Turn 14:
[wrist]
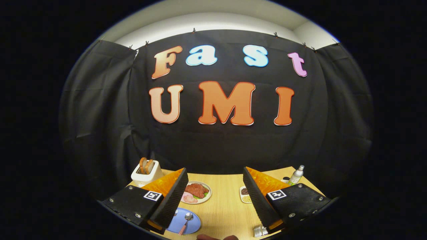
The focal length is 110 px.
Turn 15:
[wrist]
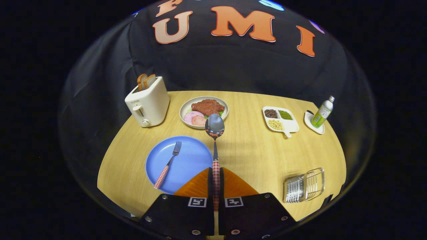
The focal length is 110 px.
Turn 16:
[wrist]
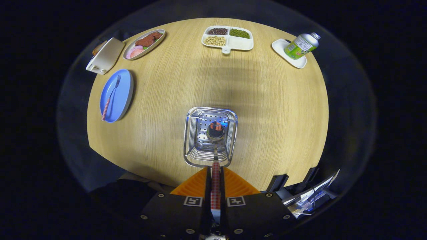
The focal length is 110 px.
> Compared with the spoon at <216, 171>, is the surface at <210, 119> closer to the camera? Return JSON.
{"estimate": false}
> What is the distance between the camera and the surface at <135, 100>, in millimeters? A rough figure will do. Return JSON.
{"estimate_mm": 258}
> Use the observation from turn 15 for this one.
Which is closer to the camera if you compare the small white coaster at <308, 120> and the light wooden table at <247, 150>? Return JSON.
{"estimate": "light wooden table"}
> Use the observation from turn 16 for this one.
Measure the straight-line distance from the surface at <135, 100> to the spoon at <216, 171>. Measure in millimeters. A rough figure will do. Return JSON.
{"estimate_mm": 319}
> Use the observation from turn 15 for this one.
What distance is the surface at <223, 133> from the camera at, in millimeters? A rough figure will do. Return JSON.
{"estimate_mm": 374}
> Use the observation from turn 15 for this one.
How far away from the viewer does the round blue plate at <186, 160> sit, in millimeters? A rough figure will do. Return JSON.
{"estimate_mm": 289}
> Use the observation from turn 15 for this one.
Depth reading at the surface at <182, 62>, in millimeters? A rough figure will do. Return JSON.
{"estimate_mm": 556}
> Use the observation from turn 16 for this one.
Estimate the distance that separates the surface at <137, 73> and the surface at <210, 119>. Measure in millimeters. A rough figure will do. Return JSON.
{"estimate_mm": 306}
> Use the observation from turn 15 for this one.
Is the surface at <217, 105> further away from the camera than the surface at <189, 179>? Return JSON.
{"estimate": true}
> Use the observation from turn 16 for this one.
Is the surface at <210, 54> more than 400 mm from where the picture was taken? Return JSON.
{"estimate": false}
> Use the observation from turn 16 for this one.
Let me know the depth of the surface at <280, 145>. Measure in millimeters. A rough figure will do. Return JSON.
{"estimate_mm": 252}
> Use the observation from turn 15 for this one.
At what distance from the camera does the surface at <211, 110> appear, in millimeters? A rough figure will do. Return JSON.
{"estimate_mm": 430}
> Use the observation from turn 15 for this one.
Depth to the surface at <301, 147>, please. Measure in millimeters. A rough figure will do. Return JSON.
{"estimate_mm": 299}
